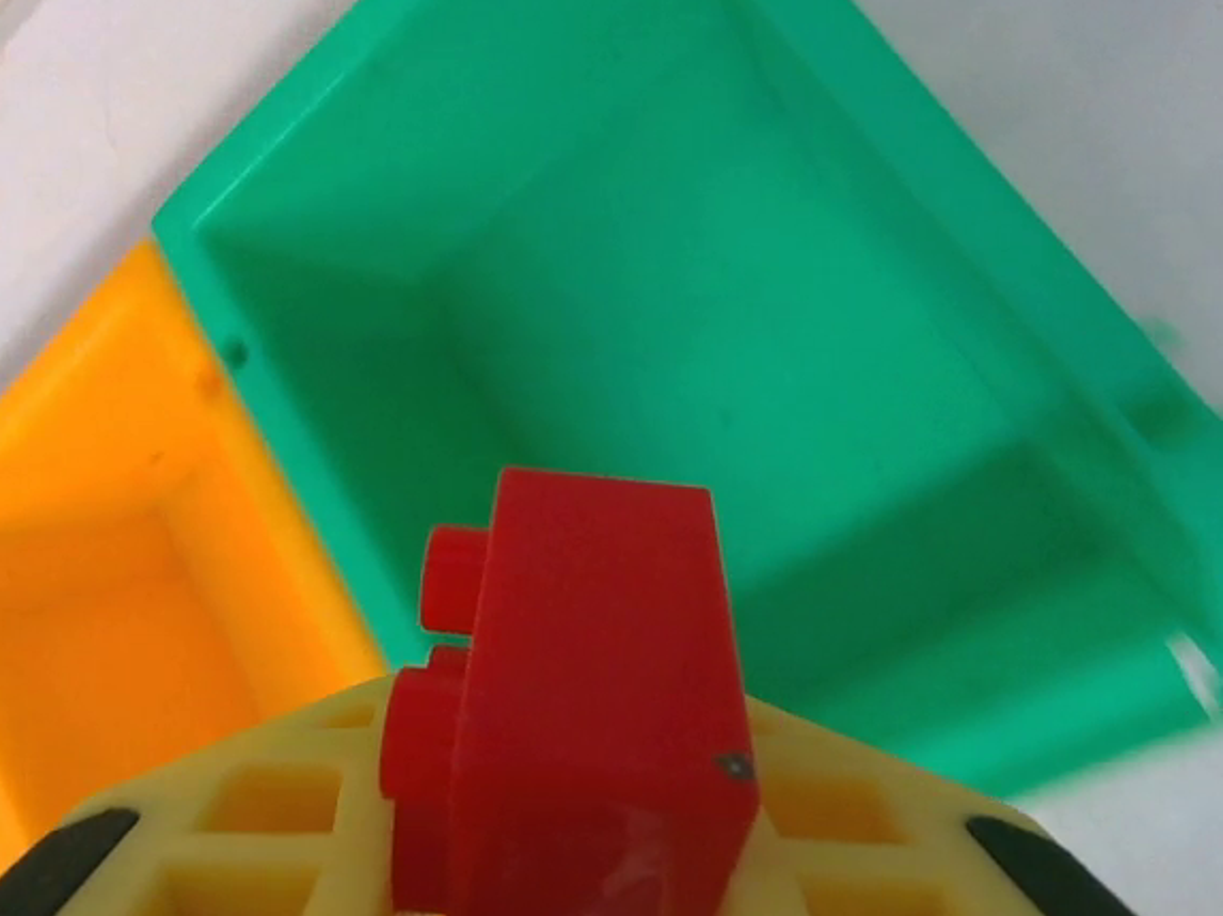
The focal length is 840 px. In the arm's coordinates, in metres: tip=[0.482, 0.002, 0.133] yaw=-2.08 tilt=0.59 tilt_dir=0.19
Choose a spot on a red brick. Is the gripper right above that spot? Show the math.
Red brick: pixel (594, 699)
Going straight down, the gripper lands at: (737, 553)
Offset right in the image ~ 0.016 m (measured parallel to the ground, though from here the point appears left of the landing spot)
Offset up in the image ~ 0.015 m (measured parallel to the ground, though from here the point appears below the landing spot)
Image right, in the arm's axes = (cos(yaw), sin(yaw)) = (cos(-2.08), sin(-2.08)) = (-0.487, -0.873)
Image up, in the arm's axes = (-sin(yaw), cos(yaw)) = (0.873, -0.487)
Move = offset right * image right + offset up * image up = 0.016 * (-0.487, -0.873) + 0.015 * (0.873, -0.487) = (0.005, -0.021) m
Target = tip + move = (0.482, 0.002) + (0.005, -0.021) = (0.487, -0.019) m
Distance to move = sqrt(0.005**2 + (-0.021)**2) = 0.022 m
Lined up (within 0.02 m)? 0.022 >= 0.02, so no
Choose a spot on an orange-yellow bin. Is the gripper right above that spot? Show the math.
Orange-yellow bin: pixel (71, 613)
Going straight down, the gripper lands at: (737, 553)
Offset right in the image ~ -0.170 m
Offset up in the image ~ -0.023 m
Image right, in the arm's axes = (cos(yaw), sin(yaw)) = (cos(-2.08), sin(-2.08)) = (-0.487, -0.873)
Image up, in the arm's axes = (-sin(yaw), cos(yaw)) = (0.873, -0.487)
Move = offset right * image right + offset up * image up = -0.170 * (-0.487, -0.873) + (-0.023) * (0.873, -0.487) = (0.063, 0.160) m
Target = tip + move = (0.482, 0.002) + (0.063, 0.160) = (0.545, 0.162) m
Distance to move = sqrt(0.063**2 + 0.160**2) = 0.172 m
Lined up (within 0.02 m)? 0.172 >= 0.02, so no
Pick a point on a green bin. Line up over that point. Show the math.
Green bin: pixel (711, 336)
Going straight down, the gripper lands at: (737, 553)
Offset right in the image ~ -0.006 m
Offset up in the image ~ 0.050 m
Image right, in the arm's axes = (cos(yaw), sin(yaw)) = (cos(-2.08), sin(-2.08)) = (-0.487, -0.873)
Image up, in the arm's axes = (-sin(yaw), cos(yaw)) = (0.873, -0.487)
Move = offset right * image right + offset up * image up = -0.006 * (-0.487, -0.873) + 0.050 * (0.873, -0.487) = (0.047, -0.019) m
Target = tip + move = (0.482, 0.002) + (0.047, -0.019) = (0.529, -0.017) m
Distance to move = sqrt(0.047**2 + (-0.019)**2) = 0.051 m
Lined up before the move (within 0.02 m)? 0.051 >= 0.02, so no
